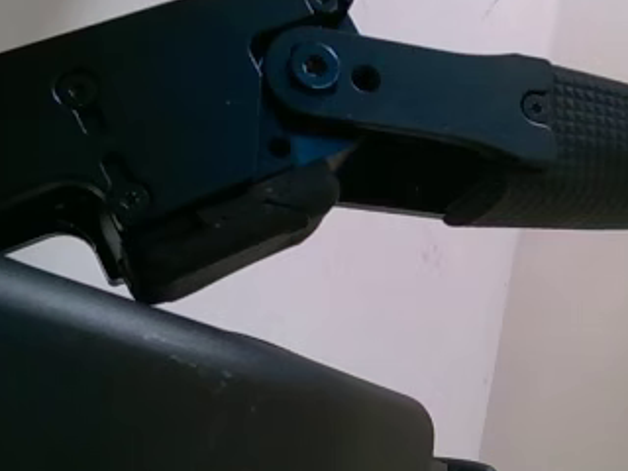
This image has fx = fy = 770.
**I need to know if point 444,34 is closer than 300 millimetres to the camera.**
No

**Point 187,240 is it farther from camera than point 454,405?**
No

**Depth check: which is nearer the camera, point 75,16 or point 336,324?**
Point 75,16

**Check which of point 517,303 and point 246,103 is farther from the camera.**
Point 517,303

